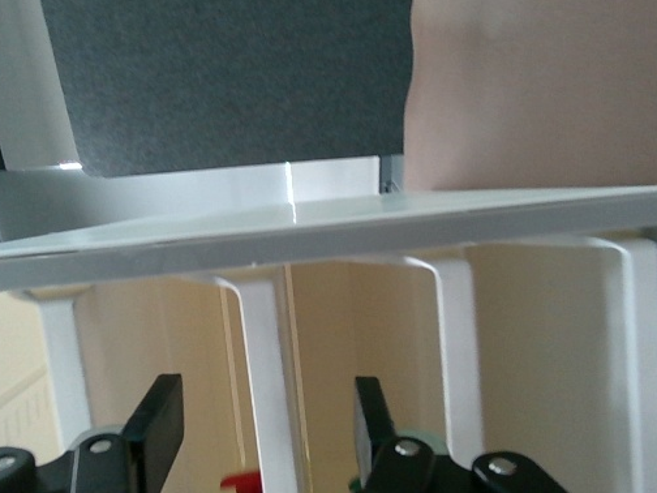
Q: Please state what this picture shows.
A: The picture shows a close view of a pale horizontal bar above cream-coloured, open sections with white edges, with black gripper parts in the foreground.
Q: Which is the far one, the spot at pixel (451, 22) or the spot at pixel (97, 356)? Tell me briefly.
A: The spot at pixel (451, 22) is further away.
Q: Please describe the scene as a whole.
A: A pale horizontal bar crosses the middle of the view, with a dark grey textured panel and a smooth pinkish-beige surface above it. Below the bar are cream and tan sections separated by white upright edges with rounded corners. Black gripper parts with metal screws appear at the bottom, near a small, partly visible red object.
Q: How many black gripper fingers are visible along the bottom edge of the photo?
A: Two
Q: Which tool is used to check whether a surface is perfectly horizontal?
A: A spirit level
